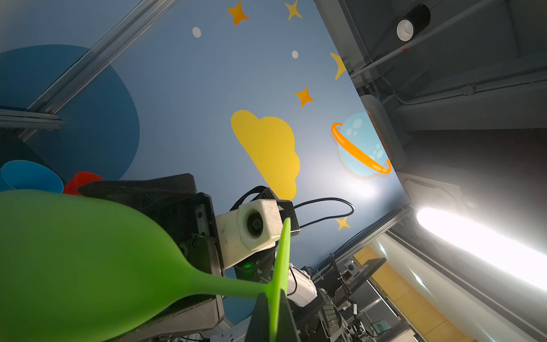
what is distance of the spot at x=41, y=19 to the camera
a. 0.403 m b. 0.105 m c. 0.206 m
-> a
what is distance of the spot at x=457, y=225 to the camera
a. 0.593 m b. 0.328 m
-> a
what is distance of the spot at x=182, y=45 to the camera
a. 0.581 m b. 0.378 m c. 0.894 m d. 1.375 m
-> a
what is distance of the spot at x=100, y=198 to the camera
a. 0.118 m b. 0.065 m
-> a
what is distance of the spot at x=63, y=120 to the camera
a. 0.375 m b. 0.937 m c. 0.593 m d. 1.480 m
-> c
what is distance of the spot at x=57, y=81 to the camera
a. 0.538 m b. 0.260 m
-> a
